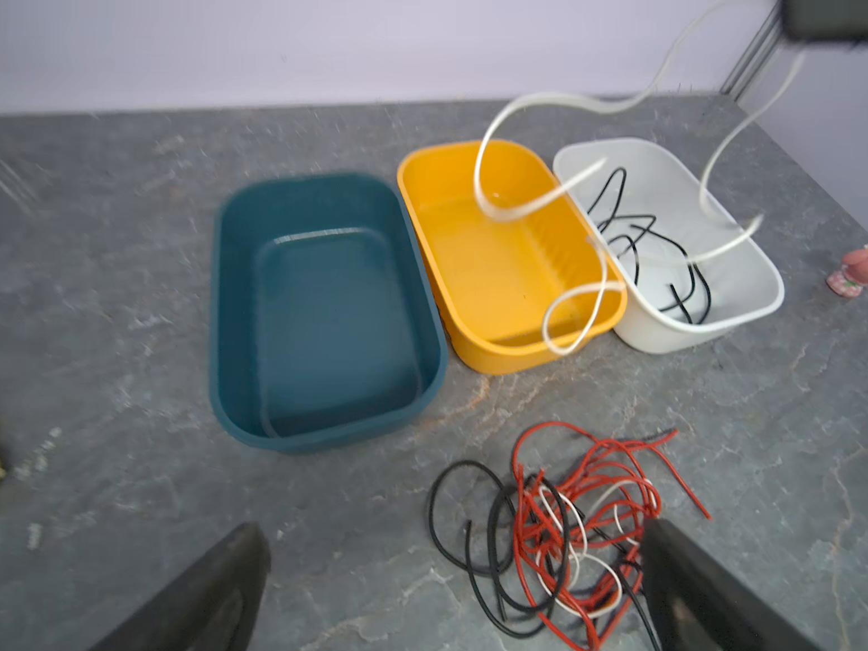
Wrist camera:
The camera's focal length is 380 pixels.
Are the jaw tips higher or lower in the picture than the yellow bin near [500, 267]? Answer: lower
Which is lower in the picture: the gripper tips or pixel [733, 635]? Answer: pixel [733, 635]
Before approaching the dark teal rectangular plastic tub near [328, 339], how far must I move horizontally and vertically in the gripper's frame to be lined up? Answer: left: 10.4 cm, then down: 7.5 cm
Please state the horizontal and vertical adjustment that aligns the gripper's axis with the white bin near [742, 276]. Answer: right: 31.5 cm, then down: 4.2 cm
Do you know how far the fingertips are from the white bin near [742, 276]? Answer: 44.5 cm
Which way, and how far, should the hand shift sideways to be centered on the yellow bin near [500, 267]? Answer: right: 6.5 cm
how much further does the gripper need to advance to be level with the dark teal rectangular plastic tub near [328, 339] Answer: 24.7 cm
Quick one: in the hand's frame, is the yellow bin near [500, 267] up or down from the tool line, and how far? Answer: down: 4.0 cm
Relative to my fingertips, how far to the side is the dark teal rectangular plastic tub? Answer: left: 10.4 cm
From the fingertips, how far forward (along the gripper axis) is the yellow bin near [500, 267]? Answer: 33.7 cm
